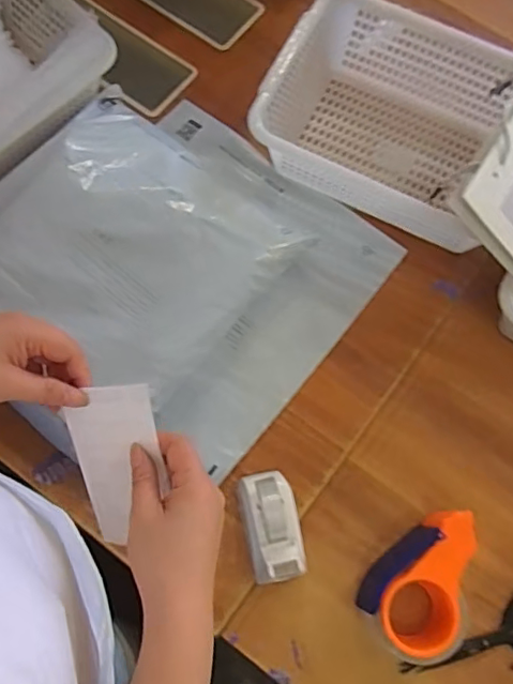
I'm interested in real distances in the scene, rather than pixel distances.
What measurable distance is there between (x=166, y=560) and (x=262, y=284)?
0.408 meters

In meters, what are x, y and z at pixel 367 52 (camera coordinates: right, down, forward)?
(0.149, -0.387, 0.839)

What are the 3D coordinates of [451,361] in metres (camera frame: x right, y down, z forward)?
(0.237, 0.027, 0.739)

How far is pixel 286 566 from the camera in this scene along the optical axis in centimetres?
59.6

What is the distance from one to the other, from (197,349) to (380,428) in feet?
0.772

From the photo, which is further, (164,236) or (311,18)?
(311,18)

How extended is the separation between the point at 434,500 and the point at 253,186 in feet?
1.476

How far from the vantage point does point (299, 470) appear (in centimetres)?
68.1

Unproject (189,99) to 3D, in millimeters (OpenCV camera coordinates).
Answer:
(-97, -341, 867)

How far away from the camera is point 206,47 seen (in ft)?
2.975

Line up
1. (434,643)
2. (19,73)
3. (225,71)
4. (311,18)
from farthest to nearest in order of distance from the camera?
(225,71), (311,18), (19,73), (434,643)

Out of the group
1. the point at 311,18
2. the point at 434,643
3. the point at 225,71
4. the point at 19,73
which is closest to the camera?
the point at 434,643

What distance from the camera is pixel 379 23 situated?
811mm

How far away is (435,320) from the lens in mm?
759

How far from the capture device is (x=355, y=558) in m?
0.657

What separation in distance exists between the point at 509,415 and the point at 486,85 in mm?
430

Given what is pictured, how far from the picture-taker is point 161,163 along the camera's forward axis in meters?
0.741

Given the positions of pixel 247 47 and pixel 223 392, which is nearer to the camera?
pixel 223 392

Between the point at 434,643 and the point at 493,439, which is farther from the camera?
the point at 493,439

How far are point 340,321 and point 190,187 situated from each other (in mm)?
246

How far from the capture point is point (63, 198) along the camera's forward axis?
0.687 metres

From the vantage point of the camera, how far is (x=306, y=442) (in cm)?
69.4

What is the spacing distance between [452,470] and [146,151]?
0.533m
